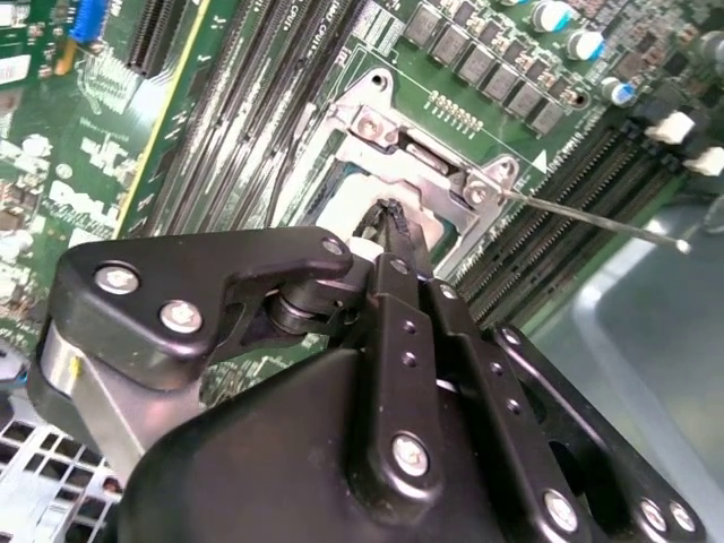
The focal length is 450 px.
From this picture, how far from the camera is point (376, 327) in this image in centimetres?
9.3

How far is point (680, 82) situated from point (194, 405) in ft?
0.58

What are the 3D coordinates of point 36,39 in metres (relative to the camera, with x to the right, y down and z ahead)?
(-0.087, -0.062, 0.119)

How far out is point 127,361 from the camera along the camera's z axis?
6.8 cm

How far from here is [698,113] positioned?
14.9 centimetres

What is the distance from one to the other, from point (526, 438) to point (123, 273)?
0.247 ft

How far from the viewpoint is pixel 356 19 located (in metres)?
0.14

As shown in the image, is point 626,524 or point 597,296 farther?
point 597,296

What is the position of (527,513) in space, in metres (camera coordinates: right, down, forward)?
(0.024, 0.036, 0.065)

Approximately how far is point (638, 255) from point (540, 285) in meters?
0.04

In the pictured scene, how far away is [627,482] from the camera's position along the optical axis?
0.09 metres

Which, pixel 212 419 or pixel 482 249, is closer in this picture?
pixel 212 419

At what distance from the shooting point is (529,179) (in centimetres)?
16.8

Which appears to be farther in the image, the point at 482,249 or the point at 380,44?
the point at 482,249

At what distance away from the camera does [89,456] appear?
0.25 metres

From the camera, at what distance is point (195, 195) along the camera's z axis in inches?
6.61

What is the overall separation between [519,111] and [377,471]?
13.0 cm

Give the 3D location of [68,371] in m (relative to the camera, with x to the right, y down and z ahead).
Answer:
(-0.048, 0.017, 0.074)

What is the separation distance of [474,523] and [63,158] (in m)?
0.18

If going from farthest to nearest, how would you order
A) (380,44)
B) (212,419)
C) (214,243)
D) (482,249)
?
(482,249) → (380,44) → (214,243) → (212,419)

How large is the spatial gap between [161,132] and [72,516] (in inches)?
8.41

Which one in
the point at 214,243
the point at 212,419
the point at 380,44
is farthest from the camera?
the point at 380,44

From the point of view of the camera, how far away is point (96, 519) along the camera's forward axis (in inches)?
9.15
